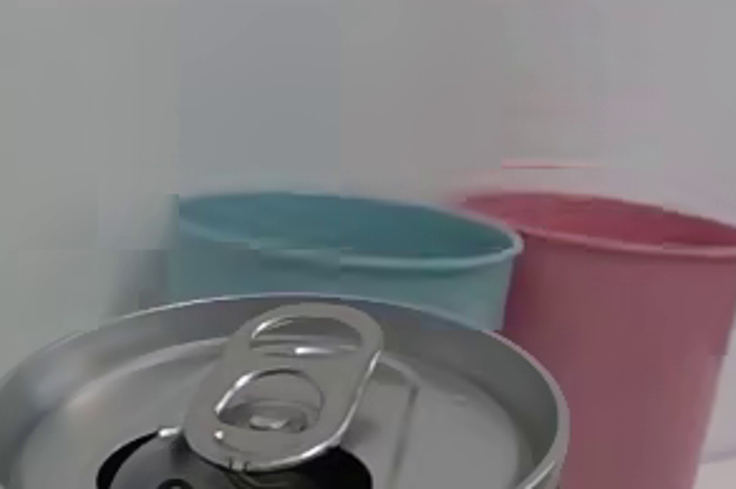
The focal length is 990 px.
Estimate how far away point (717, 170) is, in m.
0.690
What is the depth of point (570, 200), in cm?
61.2
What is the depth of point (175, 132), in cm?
49.4
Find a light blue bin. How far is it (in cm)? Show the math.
Position in the image: (235, 243)
Edge pixels: (171, 240), (510, 270)
Span in pixels = √((510 − 171)² + (270 − 240)²) = 340 px
True span ≈ 14.6 cm
Distance = focal length × true span / span in pixels = 990 × 14.6 / 340 = 42.5 cm
